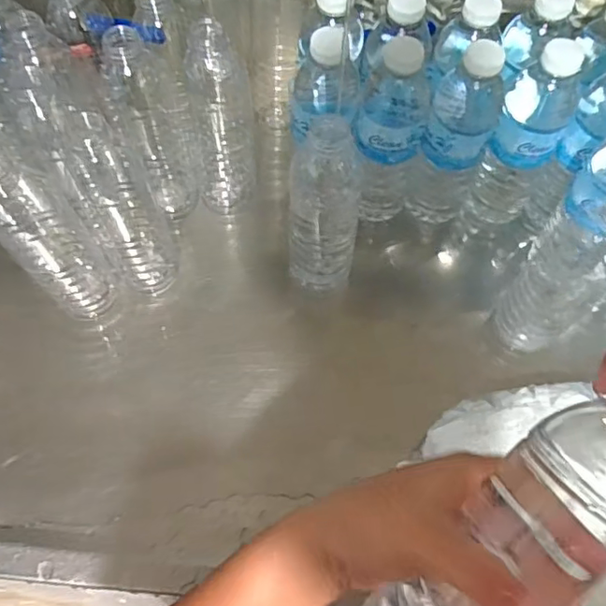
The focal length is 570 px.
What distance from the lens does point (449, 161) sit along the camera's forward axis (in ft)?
1.689

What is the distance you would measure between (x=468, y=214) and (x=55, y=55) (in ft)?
1.438

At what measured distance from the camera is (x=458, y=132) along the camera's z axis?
49.8 cm

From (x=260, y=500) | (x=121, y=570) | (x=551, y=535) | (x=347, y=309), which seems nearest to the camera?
(x=551, y=535)

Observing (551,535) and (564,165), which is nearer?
(551,535)

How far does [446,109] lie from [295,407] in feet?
0.999

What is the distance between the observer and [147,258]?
0.582m

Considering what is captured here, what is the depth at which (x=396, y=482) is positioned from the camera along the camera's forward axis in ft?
0.897

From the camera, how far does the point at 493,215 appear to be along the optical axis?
0.632 meters

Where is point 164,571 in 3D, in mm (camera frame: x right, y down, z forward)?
(-111, 215, 455)

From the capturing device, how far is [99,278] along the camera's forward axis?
0.566 metres

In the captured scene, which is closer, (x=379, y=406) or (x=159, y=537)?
(x=159, y=537)

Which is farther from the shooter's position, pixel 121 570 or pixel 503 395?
pixel 503 395

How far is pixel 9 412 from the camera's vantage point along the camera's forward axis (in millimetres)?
523

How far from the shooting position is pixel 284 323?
58.6 cm

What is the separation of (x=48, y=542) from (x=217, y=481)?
145 mm

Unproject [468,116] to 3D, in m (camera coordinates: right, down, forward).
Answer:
(0.144, -0.162, 0.494)

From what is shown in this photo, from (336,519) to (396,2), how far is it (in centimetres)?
40.7

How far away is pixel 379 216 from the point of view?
0.615 metres

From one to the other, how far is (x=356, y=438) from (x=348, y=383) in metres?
0.055

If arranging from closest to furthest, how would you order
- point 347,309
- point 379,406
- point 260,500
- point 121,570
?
point 121,570
point 260,500
point 379,406
point 347,309

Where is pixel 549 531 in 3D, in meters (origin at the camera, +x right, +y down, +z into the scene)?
(0.115, 0.107, 0.266)

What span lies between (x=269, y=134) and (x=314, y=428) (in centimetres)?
34.3
